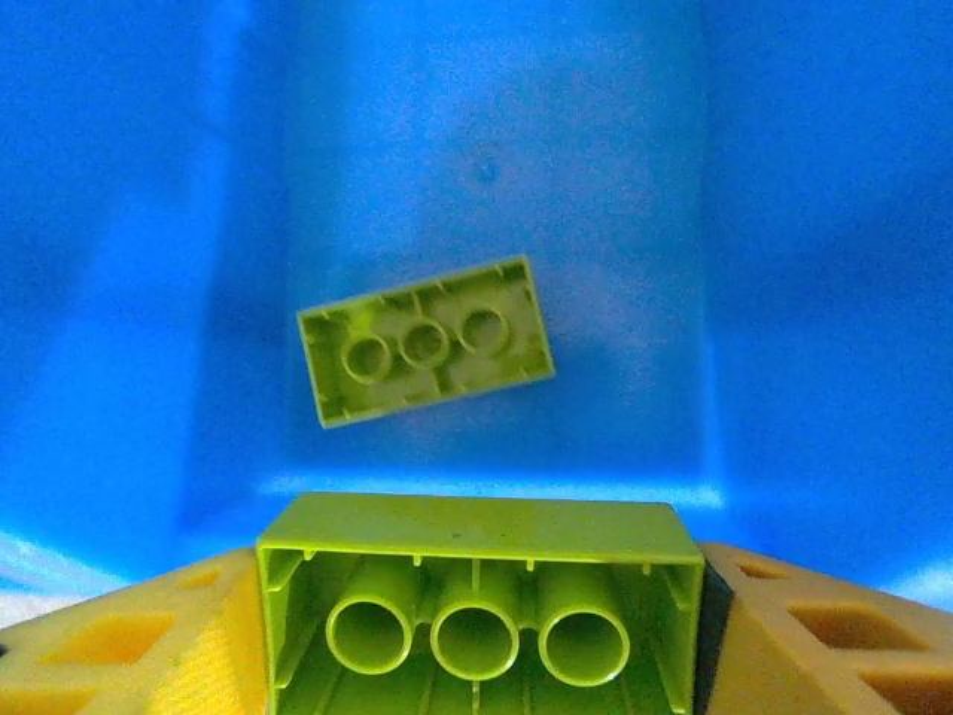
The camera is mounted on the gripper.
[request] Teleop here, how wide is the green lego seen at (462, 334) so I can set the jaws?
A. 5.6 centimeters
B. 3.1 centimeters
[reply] B.
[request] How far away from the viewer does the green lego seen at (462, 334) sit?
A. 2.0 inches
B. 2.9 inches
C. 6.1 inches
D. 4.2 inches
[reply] C.
